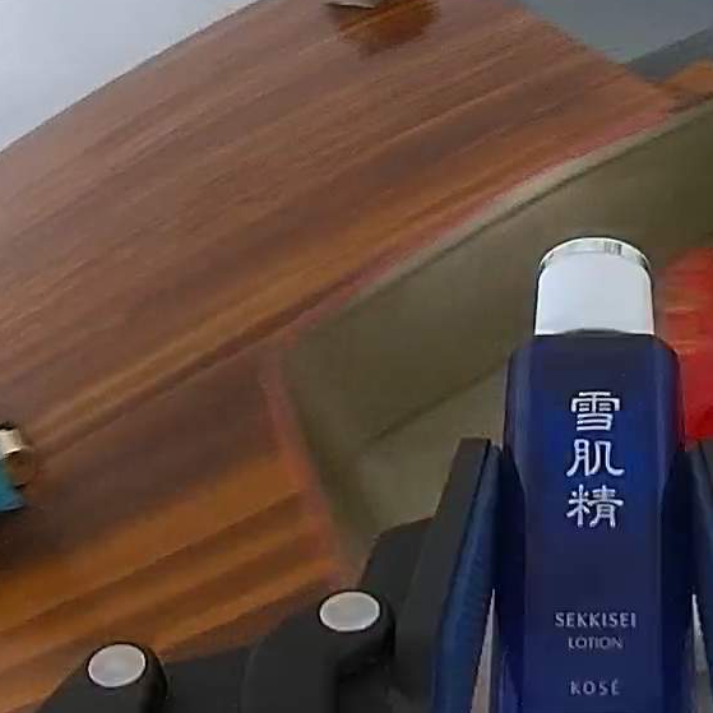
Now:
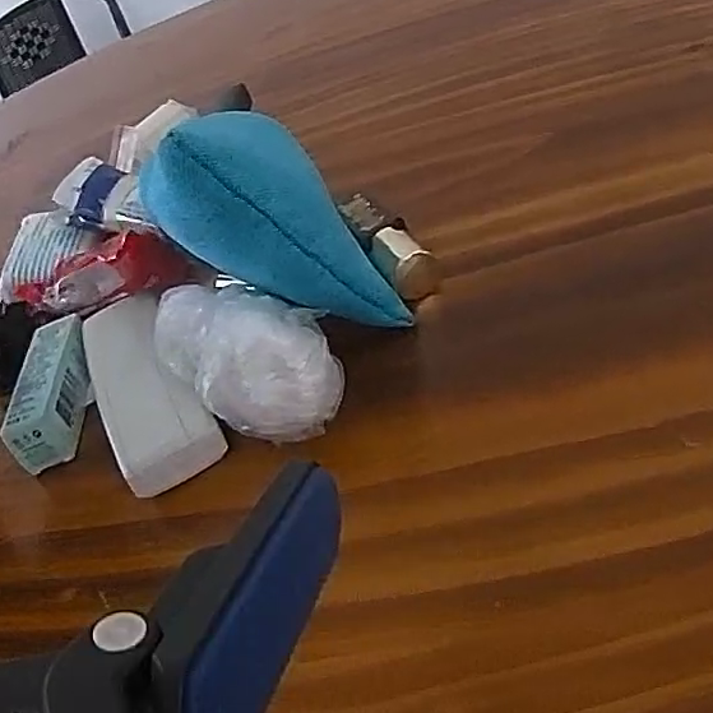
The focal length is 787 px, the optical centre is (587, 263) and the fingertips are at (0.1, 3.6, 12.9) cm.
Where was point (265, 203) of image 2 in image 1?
out of view
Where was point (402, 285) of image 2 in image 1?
[10, 476]
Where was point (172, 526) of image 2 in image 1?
out of view
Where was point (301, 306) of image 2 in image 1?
out of view
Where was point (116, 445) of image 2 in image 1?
out of view
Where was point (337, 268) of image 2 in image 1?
out of view
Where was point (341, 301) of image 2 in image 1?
out of view
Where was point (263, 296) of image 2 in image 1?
out of view
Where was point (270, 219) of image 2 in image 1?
out of view
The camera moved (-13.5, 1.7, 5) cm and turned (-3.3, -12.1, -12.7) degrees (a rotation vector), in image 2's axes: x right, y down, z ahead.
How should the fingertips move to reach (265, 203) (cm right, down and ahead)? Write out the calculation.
In image 1: out of view, so can't triangulate
Estimated depth ≈ 23.3 cm
Right of the camera ≈ -10.2 cm
Down from the camera ≈ -1.9 cm
Offset = (right, down, depth) - fingertips = (-10.2, -1.9, 23.3) - (0.1, 3.6, 12.9) = (-10.3, -5.5, 10.4) cm
Between the fingers? no
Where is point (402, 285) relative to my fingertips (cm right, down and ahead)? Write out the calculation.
In image 1: (10, 476)
Lens distortion: too large to triangulate
Estimated depth ≈ 26.4 cm
Right of the camera = (x - centre x) * depth / focal length = (402 - 587) * 26.4 / 787 = -6.2 cm
Down from the camera = (y - centre y) * depth / focal length = (285 - 263) * 26.4 / 787 = 0.7 cm
Offset = (right, down, depth) - fingertips = (-6.2, 0.7, 26.4) - (0.1, 3.6, 12.9) = (-6.3, -2.9, 13.5) cm
Between the fingers? no
